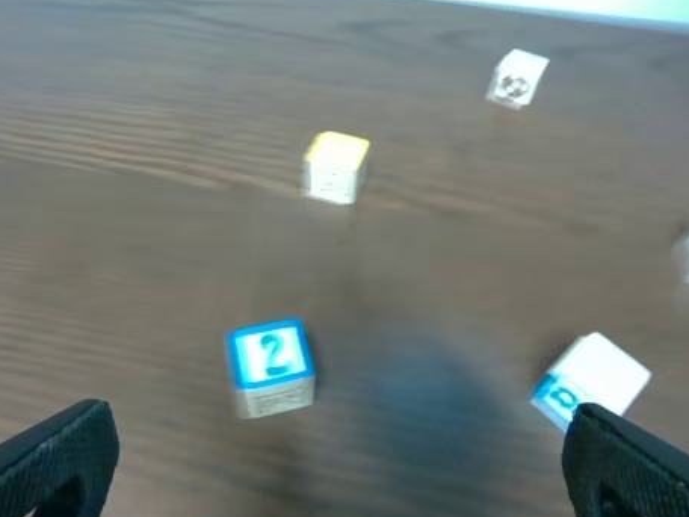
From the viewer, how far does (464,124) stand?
1.255 ft

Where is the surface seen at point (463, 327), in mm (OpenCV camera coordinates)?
(63, 37, 263)

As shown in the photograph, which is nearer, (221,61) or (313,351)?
(313,351)

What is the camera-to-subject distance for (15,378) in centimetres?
22.5

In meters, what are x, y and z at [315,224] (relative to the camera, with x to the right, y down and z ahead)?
(-0.018, -0.021, 0.302)

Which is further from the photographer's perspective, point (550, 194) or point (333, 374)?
point (550, 194)

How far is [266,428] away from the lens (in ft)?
0.722

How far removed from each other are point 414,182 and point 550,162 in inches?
4.27

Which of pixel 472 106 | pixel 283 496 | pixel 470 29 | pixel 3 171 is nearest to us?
pixel 283 496

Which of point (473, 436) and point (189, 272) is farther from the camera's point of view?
point (189, 272)

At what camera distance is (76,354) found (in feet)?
0.771

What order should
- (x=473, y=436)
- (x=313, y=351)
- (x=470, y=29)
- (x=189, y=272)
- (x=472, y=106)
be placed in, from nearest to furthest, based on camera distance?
(x=473, y=436) → (x=313, y=351) → (x=189, y=272) → (x=472, y=106) → (x=470, y=29)

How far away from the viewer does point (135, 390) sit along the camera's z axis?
0.226 m

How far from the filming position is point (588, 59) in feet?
1.540

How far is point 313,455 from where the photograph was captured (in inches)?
8.44

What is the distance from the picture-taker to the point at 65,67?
0.394m

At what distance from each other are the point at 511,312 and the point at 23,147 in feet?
1.093

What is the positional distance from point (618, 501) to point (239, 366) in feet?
0.503

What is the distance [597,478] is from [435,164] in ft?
0.937

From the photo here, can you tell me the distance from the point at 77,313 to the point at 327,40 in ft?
1.094

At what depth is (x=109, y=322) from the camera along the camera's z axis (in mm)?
248

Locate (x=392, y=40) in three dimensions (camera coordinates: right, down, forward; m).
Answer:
(0.045, -0.208, 0.465)
